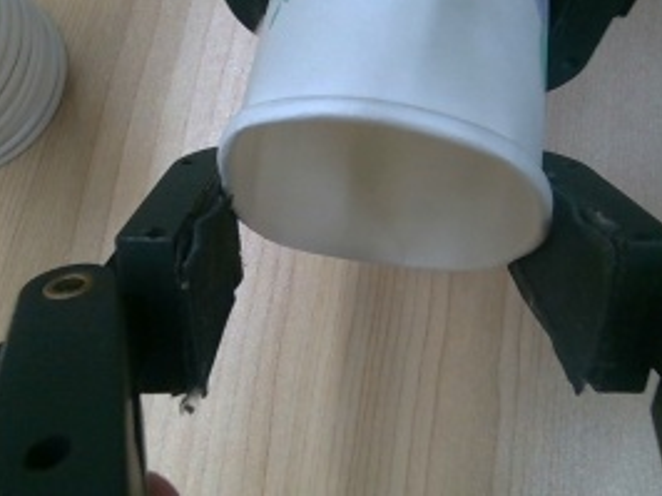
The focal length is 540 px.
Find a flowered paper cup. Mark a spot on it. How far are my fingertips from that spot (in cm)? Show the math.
Where the fingertips would meet: at (389, 206), depth ≈ 11.2 cm
Flowered paper cup: at (399, 85), depth ≈ 6.8 cm
Forward = object depth - fingertip depth = 6.8 - 11.2 = -4.4 cm
Right of the fingertips ≈ -0.3 cm
Down from the fingertips ≈ -1.6 cm
Straight-line distance = sqrt(forward^2 + right^2 + down^2) = sqrt((-4.4)^2 + (-0.3)^2 + (-1.6)^2) = 4.7 cm
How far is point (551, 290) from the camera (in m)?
0.092
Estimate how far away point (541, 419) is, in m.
0.159
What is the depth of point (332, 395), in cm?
16.2
